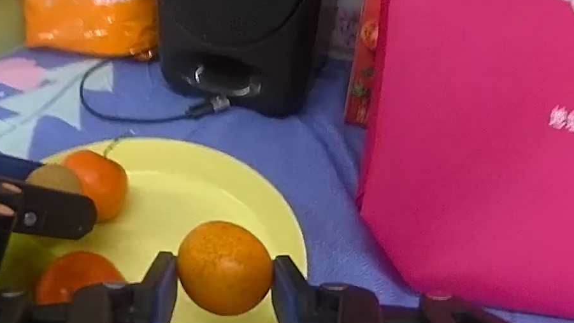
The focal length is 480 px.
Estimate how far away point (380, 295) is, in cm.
20.9
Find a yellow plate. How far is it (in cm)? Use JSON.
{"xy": [183, 185], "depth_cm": 28.4}
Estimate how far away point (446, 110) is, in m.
0.193
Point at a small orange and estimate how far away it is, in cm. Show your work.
Location: (225, 268)
Endpoints: (186, 236), (261, 300)
Size in pixels = sqrt((261 - 186)^2 + (300 - 236)^2) = 99 px
Physical size: about 2.8 cm
Distance from the camera = focal length * physical size / size in pixels = 480 * 2.8 / 99 = 13.6 cm
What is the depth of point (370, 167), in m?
0.198
